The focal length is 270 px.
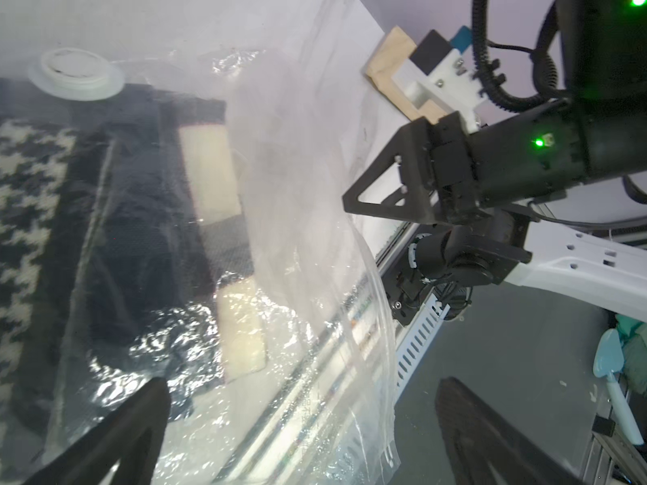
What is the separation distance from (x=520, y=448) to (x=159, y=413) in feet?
0.34

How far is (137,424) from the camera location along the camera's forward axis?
7.6 centimetres

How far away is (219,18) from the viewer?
0.36m

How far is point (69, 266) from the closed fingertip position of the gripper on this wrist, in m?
0.16

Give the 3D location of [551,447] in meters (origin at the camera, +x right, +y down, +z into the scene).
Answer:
(0.388, 0.327, 0.490)

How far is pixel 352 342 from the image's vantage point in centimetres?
37.0

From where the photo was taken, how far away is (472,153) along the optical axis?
0.20 meters

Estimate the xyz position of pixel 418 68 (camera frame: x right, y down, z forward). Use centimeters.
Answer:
(8.1, -14.0, 23.6)

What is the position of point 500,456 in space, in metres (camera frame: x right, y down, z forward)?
(0.043, 0.049, 0.070)

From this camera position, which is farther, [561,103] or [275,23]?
[275,23]

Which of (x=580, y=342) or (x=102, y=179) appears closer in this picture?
(x=102, y=179)

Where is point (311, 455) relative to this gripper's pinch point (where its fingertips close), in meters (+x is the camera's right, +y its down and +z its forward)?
(-0.009, 0.185, 0.225)

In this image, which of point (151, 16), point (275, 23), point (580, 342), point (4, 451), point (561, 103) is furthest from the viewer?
point (580, 342)

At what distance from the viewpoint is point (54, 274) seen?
0.482 feet

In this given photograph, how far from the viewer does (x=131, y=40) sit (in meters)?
0.31

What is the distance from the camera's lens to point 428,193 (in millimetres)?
200

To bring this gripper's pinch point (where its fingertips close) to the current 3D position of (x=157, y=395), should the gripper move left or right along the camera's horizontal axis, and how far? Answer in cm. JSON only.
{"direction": "left", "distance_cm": 4.9}

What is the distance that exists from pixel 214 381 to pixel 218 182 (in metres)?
0.15

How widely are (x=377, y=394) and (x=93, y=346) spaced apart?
0.33 m

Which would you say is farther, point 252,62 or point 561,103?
point 252,62

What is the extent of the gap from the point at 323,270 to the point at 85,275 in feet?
0.85

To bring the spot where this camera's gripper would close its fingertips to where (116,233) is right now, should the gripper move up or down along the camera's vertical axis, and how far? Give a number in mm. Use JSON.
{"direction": "up", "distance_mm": 55}

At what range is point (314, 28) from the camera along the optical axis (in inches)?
16.89

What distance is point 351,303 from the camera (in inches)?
15.00

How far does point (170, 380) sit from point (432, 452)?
381mm

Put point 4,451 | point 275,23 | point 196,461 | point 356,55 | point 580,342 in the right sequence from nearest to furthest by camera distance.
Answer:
1. point 4,451
2. point 196,461
3. point 275,23
4. point 356,55
5. point 580,342

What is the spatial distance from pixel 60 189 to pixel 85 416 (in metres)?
0.13
